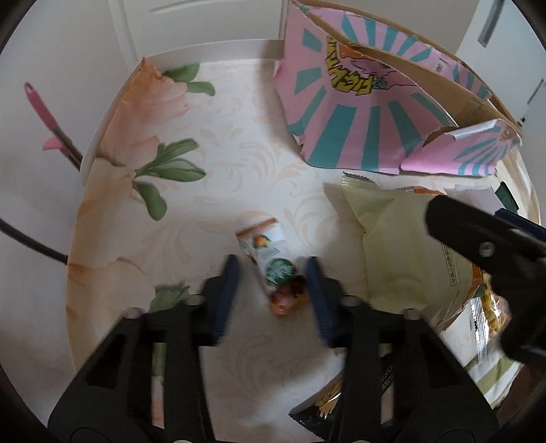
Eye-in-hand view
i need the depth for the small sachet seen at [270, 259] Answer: 122 millimetres
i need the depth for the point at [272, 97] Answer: 199 millimetres
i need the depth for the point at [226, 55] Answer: 212 millimetres
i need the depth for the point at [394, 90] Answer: 87 millimetres
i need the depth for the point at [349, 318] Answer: 66 millimetres
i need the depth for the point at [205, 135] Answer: 171 millimetres
